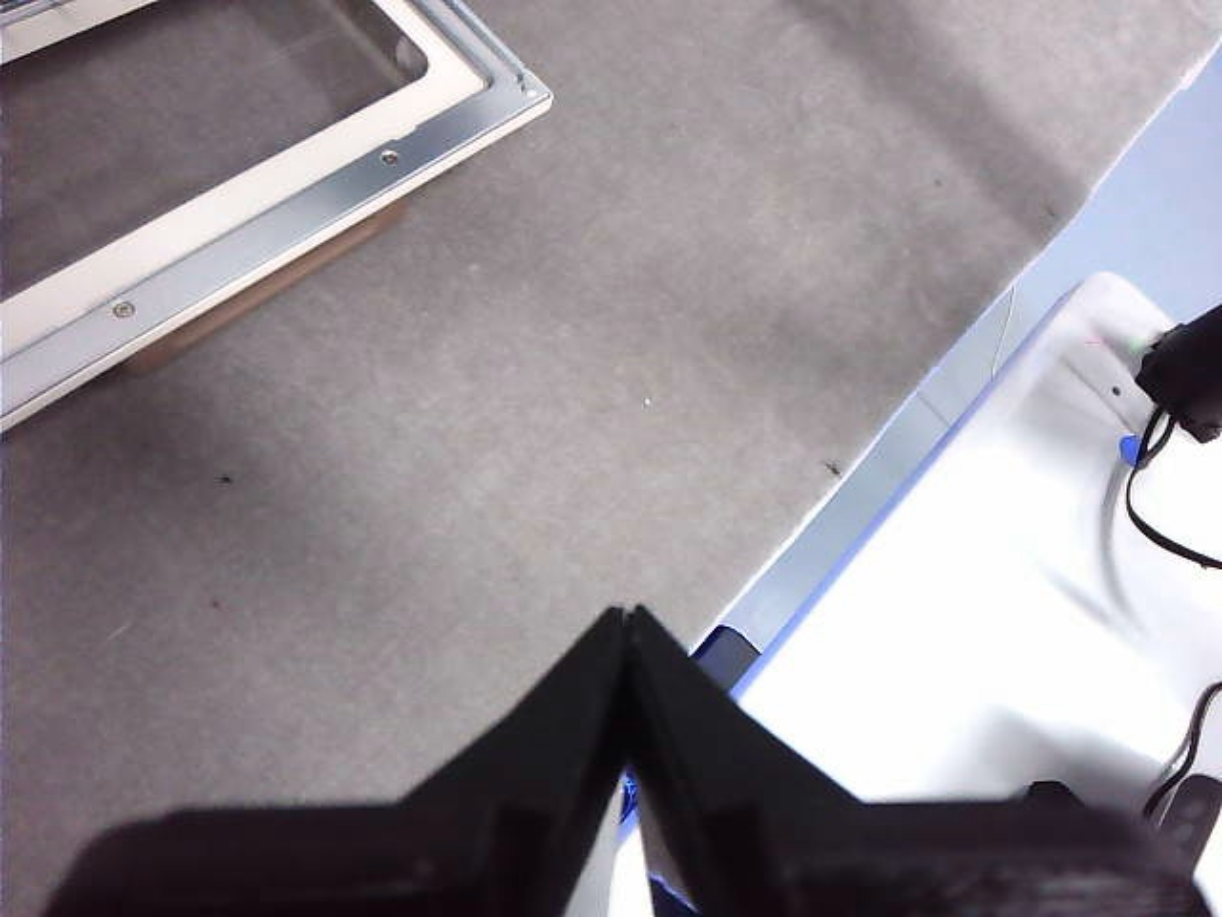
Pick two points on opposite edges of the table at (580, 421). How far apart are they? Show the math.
True size: about 23.0 cm
Edge pixels: (393, 224), (740, 588)
Size in pixels = sqrt((740 - 393)^2 + (588 - 224)^2) = 503 px
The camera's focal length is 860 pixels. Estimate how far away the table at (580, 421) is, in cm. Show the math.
Distance = focal length * true size / size in pixels = 860 * 23.0 / 503 = 39.3 cm
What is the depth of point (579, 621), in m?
0.36
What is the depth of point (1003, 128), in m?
0.54
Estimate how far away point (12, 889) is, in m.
0.28
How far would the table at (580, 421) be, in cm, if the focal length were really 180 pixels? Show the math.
Distance = focal length * true size / size in pixels = 180 * 23.0 / 503 = 8.2 cm
